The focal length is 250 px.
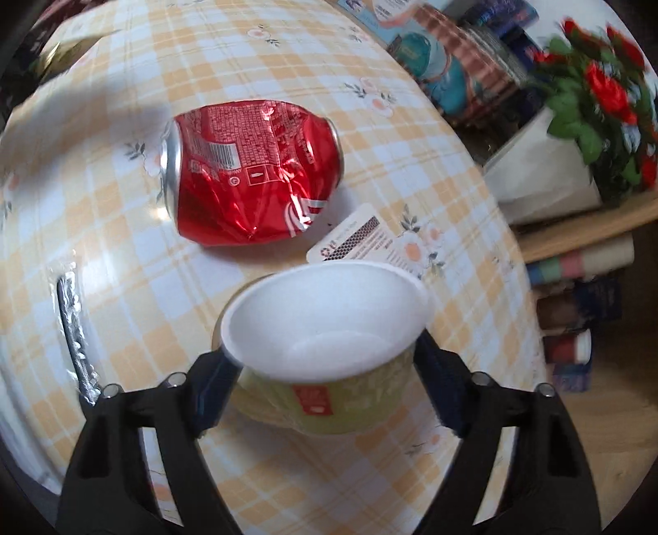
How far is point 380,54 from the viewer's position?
29.5 cm

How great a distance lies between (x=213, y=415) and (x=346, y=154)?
207 millimetres

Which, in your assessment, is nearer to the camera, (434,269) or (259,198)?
(259,198)

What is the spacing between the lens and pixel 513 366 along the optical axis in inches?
10.21

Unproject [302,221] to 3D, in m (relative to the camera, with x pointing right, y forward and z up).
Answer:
(-0.015, 0.137, 0.023)

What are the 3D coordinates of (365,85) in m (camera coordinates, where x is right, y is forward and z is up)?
(0.043, 0.249, 0.215)

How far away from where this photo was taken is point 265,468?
122 mm

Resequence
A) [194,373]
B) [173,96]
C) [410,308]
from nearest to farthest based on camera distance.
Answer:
[194,373] < [410,308] < [173,96]

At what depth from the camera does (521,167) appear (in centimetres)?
27.7

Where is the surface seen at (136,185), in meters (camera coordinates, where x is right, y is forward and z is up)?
(-0.129, 0.127, 0.052)

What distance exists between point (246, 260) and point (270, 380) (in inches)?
3.62

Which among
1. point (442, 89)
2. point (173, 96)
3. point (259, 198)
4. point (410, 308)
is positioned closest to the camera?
point (410, 308)

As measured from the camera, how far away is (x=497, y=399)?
0.187ft

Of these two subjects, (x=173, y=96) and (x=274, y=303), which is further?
(x=173, y=96)

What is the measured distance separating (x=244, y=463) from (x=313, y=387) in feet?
0.368

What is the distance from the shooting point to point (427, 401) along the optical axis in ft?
0.608

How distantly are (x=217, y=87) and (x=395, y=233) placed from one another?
0.674 ft

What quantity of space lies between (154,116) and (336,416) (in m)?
0.230

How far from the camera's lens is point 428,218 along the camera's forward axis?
23.1 centimetres

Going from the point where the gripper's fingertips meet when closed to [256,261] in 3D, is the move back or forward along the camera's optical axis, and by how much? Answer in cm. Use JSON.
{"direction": "forward", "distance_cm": 2.4}

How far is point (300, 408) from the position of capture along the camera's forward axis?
8.1cm

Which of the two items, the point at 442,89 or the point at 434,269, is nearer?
the point at 434,269

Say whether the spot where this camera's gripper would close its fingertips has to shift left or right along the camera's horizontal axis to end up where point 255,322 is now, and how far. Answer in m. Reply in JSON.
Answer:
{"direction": "left", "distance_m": 0.035}

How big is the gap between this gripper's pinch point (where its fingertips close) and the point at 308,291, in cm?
2.5

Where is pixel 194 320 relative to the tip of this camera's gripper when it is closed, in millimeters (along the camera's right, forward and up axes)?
(-80, 1, 3)

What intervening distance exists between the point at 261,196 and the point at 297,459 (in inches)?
6.59

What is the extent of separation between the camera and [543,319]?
14.03 inches
